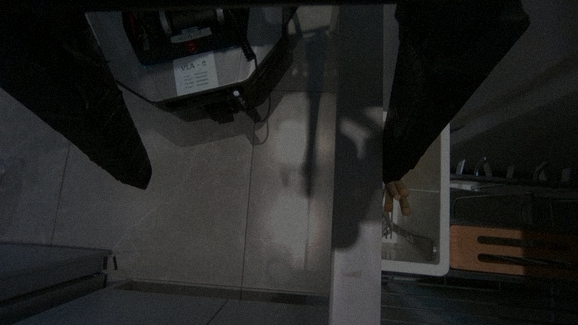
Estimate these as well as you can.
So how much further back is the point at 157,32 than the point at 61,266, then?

By about 15.1 centimetres.

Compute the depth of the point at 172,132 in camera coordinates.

That's 89.8 centimetres.

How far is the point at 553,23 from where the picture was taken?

Its depth is about 25.3 centimetres.

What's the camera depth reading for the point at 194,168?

The point at 194,168 sits about 85.4 centimetres away.

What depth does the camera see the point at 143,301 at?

It's about 60.3 centimetres away.

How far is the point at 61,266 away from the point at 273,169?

roughly 54.4 centimetres

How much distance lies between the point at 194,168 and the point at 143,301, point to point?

The distance is about 36.9 centimetres.

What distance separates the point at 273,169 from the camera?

Approximately 85.0 centimetres.

